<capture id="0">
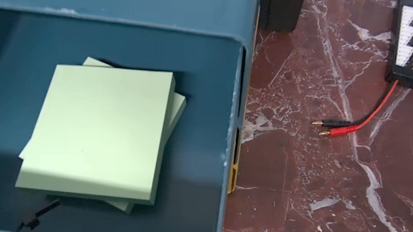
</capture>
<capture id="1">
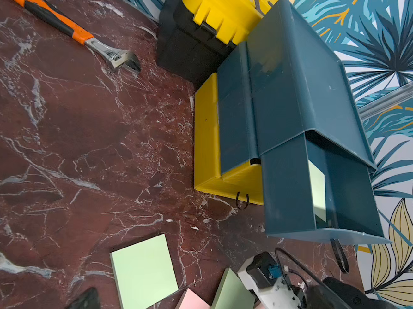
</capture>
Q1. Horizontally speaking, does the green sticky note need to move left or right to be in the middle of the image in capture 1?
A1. Right.

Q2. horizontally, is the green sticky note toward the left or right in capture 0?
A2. Left.

